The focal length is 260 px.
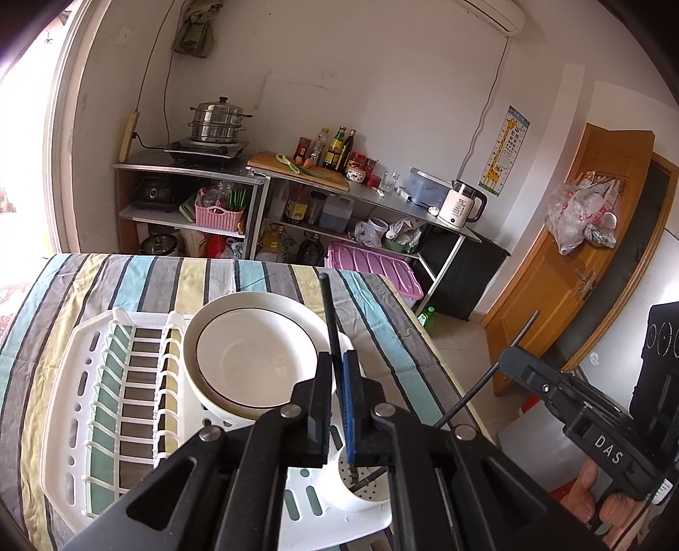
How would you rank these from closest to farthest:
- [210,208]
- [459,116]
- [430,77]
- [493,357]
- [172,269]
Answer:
[172,269]
[210,208]
[430,77]
[459,116]
[493,357]

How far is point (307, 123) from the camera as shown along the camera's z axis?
1.211 meters

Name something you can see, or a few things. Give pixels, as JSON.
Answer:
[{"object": "rack", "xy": [64, 424]}]

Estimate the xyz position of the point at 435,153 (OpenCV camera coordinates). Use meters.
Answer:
(0.621, -0.855, 1.372)

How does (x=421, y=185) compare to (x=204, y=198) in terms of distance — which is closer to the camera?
(x=204, y=198)

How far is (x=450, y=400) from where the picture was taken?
35.3 centimetres

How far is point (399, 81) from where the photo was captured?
1.091 meters

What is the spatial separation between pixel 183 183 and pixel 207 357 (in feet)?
3.796

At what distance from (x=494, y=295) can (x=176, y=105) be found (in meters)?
2.614

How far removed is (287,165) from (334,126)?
0.482 meters

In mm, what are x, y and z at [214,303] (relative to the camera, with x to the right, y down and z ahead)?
(-128, 12, 255)

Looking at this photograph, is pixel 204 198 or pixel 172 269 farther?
pixel 204 198

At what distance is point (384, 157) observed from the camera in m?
1.367

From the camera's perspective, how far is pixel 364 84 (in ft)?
3.603

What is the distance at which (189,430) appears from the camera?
20.5cm

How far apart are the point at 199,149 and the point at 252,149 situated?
44.5cm

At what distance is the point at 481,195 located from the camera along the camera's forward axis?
3.642 ft

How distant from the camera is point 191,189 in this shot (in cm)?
104.2
